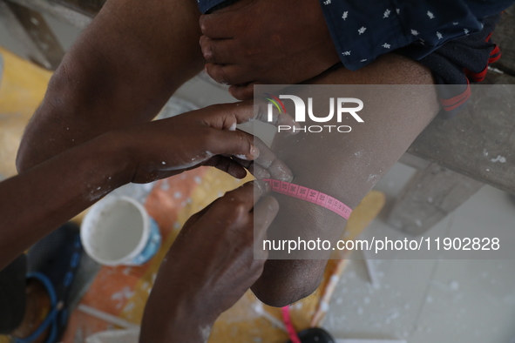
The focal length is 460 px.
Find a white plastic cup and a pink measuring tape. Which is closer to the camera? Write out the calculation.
White plastic cup: pixel (119, 232), depth ~ 112.5 cm
Pink measuring tape: pixel (310, 197), depth ~ 66.5 cm
Comparison: 66.5 < 112.5
Answer: pink measuring tape
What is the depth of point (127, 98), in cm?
77.2
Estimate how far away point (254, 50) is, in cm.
67.2
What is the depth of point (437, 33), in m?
0.598
